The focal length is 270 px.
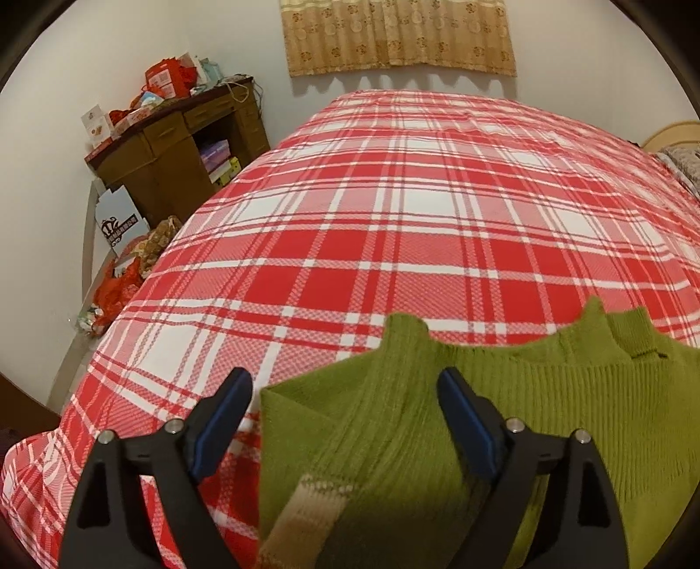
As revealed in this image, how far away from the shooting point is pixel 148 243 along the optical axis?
1.039 meters

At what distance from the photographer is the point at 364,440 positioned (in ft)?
0.268

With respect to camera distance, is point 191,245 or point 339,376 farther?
point 191,245

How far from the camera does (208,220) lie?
271 mm

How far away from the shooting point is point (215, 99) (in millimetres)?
1154

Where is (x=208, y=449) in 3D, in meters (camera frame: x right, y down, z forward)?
(-0.041, 0.047, 0.065)

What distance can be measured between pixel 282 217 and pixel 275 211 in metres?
0.019

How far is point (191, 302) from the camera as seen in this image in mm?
176

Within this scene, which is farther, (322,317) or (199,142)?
(199,142)

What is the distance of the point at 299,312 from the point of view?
0.153 m

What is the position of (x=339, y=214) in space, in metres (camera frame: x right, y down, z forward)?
(-0.002, -0.069, 0.216)

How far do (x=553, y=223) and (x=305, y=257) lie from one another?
0.749ft

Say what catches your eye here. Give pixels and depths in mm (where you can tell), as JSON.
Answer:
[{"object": "beige cuff", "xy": [315, 504], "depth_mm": 68}, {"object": "green sweater", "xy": [503, 407]}, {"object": "brown cabinet", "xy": [175, 162], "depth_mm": 1037}, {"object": "bed", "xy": [394, 210], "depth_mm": 210}]

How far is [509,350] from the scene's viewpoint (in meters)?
0.112

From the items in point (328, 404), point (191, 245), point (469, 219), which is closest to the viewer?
point (328, 404)

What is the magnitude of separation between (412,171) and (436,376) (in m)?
0.232

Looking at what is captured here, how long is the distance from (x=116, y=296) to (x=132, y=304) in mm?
1220

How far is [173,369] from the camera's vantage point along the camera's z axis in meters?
0.137
